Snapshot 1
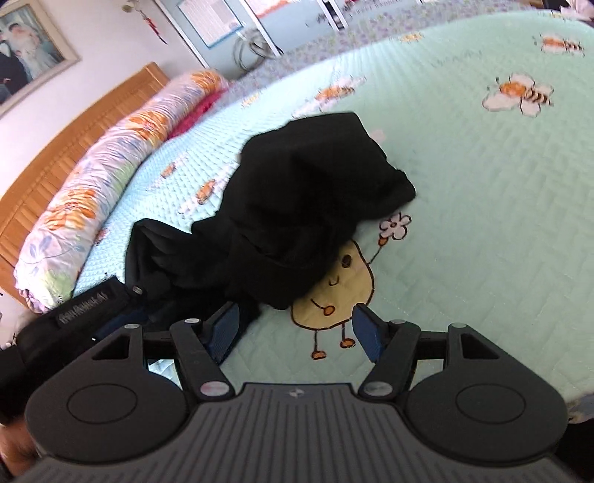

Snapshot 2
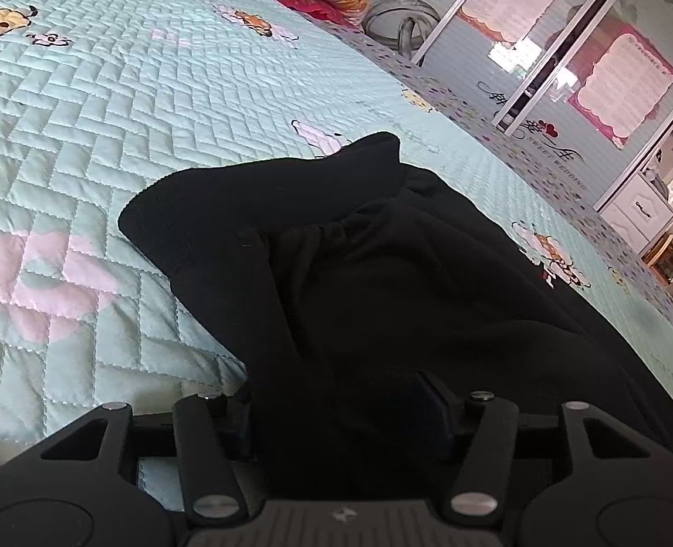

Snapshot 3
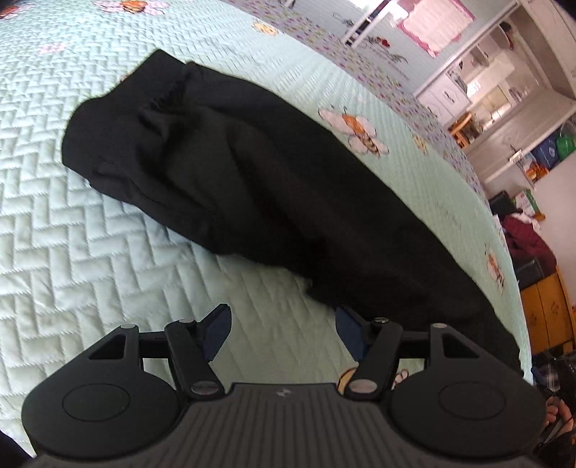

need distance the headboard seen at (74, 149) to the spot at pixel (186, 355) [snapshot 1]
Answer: Roughly 64.0 in.
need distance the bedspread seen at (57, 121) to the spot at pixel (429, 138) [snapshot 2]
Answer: It comes to 21.6 in.
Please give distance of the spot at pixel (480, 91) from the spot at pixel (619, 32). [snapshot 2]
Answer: About 36.5 in.
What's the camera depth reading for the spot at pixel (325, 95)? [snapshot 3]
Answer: It's about 18.9 in away.
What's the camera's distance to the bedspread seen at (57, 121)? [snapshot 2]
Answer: 7.2 in.
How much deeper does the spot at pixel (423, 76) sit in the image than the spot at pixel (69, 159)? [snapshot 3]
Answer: Around 62.6 in deeper.
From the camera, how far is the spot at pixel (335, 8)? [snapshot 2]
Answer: Looks like 51.2 in.
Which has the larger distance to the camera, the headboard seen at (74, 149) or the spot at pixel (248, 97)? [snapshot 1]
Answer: I think the headboard seen at (74, 149).
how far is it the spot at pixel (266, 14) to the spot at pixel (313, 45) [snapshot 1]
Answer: About 48.8 in, straight-line.
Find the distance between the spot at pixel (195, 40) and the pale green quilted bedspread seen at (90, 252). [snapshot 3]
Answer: Around 16.9 in.
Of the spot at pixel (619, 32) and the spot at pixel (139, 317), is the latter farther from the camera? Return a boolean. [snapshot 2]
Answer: False
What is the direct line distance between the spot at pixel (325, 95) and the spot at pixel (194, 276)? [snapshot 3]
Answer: Around 18.3 in, point to point.
